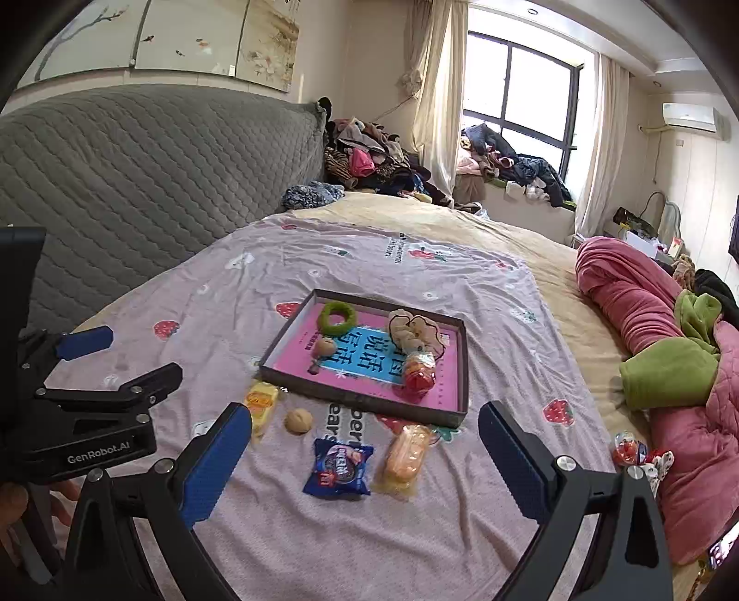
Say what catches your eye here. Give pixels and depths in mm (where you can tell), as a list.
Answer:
- blue cookie pack [340, 467]: 284 mm
- yellow cake pack [261, 401]: 342 mm
- red snack bag [418, 374]: 383 mm
- green ring [338, 318]
- shallow box tray [360, 401]: 379 mm
- orange cake pack [405, 456]: 295 mm

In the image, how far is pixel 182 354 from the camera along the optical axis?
406 millimetres

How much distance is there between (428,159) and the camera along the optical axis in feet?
7.163

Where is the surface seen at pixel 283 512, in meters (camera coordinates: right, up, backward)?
(-0.088, -0.201, -0.244)

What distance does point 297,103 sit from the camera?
4.898ft

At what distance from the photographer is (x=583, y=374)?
1.553 ft

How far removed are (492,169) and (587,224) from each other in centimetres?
114.4

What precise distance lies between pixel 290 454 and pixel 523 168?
310.5cm

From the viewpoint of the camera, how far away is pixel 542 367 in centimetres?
47.6

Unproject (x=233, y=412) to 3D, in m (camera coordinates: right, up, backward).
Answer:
(-0.051, -0.034, -0.097)

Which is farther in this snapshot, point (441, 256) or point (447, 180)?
point (447, 180)

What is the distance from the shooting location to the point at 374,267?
714 mm

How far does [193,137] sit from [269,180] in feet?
1.607

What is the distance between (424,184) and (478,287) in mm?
1731

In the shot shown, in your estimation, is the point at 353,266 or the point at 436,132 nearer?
the point at 353,266

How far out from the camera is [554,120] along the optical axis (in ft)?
7.189

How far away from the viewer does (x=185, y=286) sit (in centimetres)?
56.2
